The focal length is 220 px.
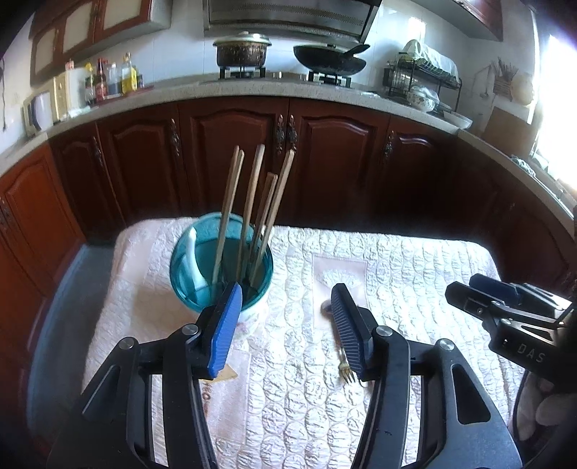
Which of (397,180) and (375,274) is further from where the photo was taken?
(397,180)

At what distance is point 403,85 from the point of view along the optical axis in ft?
3.118

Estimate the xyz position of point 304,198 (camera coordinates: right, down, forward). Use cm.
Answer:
(8.3, -16.3, 94.7)

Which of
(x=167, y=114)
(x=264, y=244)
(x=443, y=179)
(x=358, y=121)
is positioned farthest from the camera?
(x=443, y=179)

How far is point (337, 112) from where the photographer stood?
0.705 meters

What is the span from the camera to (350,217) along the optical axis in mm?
1033

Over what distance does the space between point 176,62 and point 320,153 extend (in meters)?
1.032

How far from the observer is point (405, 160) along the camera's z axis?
2.771 feet

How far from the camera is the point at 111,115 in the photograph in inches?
22.74

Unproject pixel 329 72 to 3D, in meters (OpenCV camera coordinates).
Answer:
(0.195, -0.717, 0.766)

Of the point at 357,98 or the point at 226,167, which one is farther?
the point at 226,167

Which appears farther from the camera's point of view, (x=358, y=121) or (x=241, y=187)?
(x=241, y=187)

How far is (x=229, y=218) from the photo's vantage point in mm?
268

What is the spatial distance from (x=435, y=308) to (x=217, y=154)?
0.836 m

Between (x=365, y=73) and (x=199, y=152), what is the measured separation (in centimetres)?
108.9

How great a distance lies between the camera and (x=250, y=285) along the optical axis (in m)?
0.269

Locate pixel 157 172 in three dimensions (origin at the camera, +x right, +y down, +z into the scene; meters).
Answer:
(-0.535, -0.266, 0.792)

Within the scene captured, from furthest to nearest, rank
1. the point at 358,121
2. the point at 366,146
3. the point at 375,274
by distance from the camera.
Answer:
the point at 366,146 > the point at 358,121 > the point at 375,274

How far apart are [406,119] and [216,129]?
743 millimetres

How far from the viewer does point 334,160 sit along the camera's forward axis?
838 mm

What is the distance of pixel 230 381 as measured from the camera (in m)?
0.241

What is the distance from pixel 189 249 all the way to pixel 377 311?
307 millimetres

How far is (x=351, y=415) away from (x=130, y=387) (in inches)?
11.21
